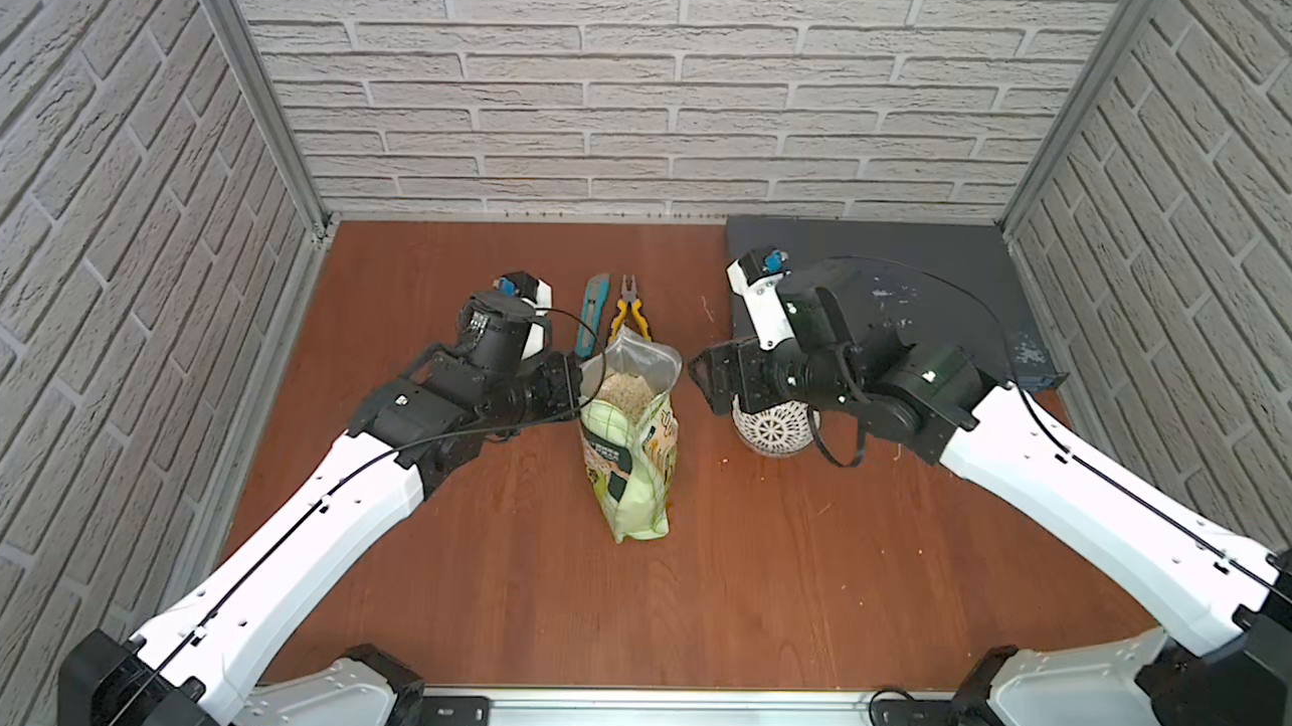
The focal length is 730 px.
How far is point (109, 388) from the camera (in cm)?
77.3
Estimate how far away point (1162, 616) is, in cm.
44.2
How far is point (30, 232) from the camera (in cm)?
66.2
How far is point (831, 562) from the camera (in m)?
0.876
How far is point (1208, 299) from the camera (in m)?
0.846
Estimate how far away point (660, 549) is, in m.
0.886
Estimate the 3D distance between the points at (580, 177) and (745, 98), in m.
0.298
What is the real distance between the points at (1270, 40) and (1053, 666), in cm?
67.9
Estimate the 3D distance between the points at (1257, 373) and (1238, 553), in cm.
47.5
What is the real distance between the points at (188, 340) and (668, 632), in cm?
68.2
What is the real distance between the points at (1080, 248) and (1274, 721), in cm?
82.1
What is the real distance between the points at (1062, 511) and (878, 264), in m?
0.687
